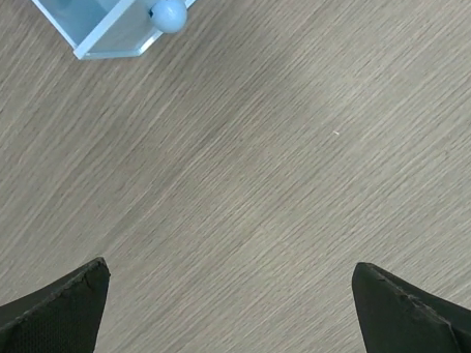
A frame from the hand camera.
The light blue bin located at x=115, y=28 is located 118 millimeters from the end effector's fingertips.
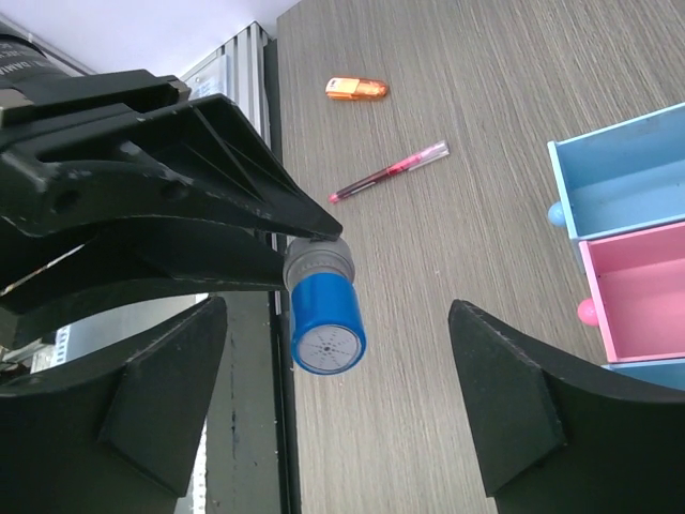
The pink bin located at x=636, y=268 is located 260 millimeters from the end effector's fingertips.
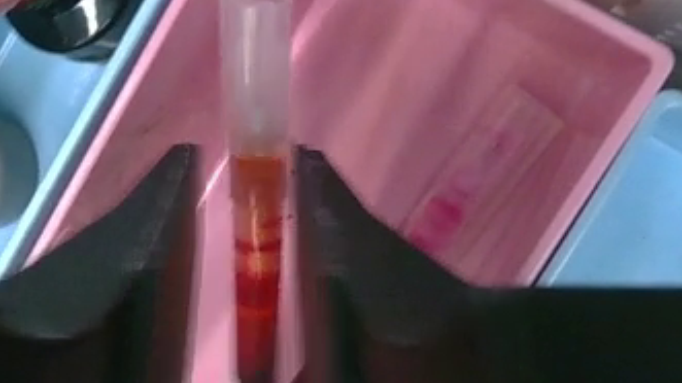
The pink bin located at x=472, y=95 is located 67 millimeters from the end effector's fingertips.
